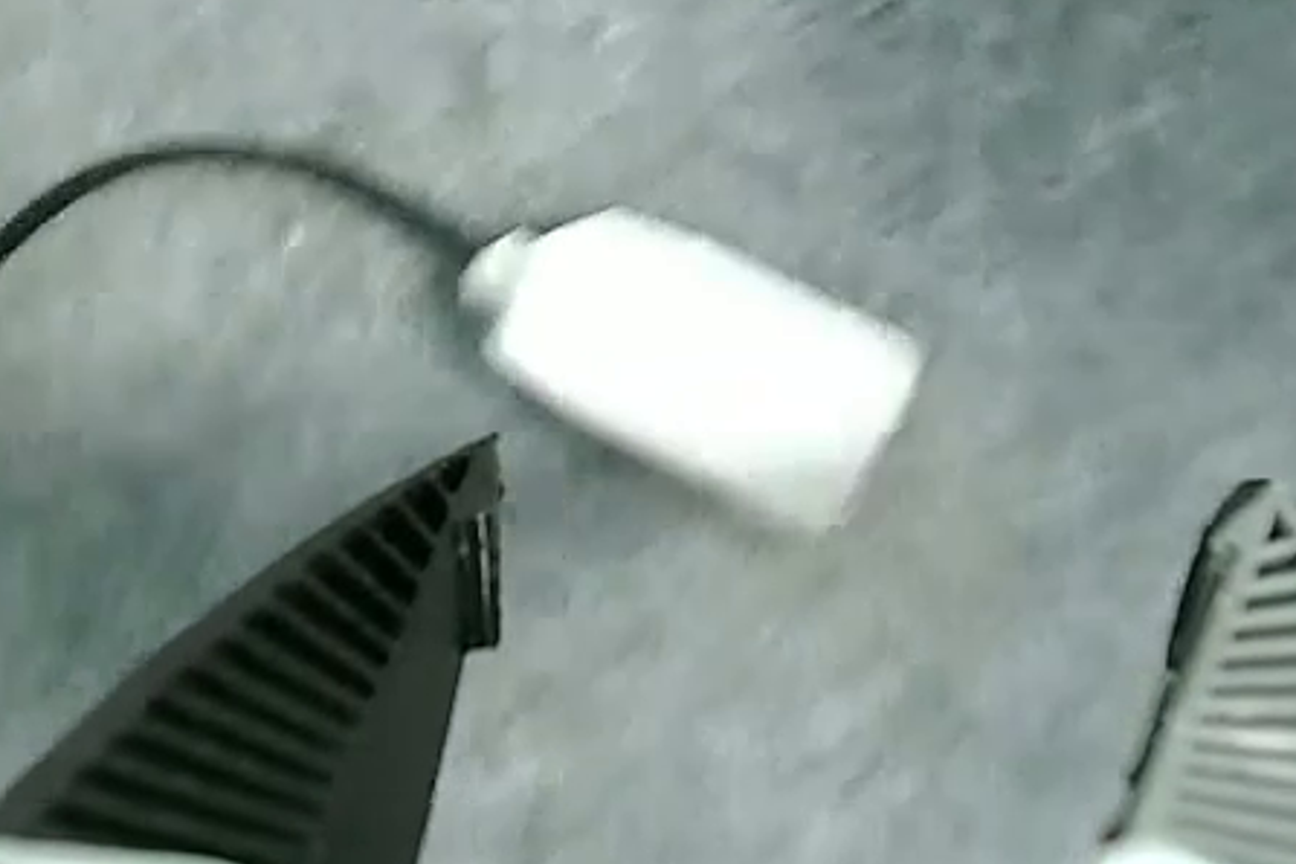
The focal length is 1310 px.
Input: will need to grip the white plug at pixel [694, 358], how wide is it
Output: 3.0 centimeters
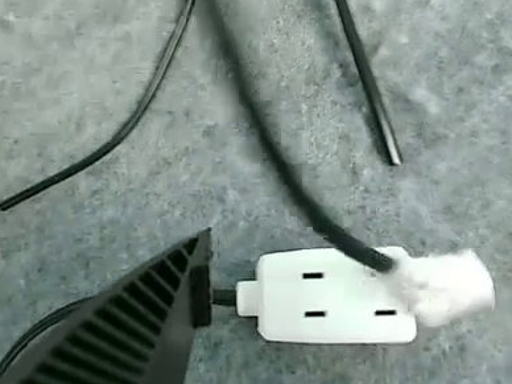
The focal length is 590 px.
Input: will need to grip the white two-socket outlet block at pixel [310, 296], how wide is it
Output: 2.9 centimeters
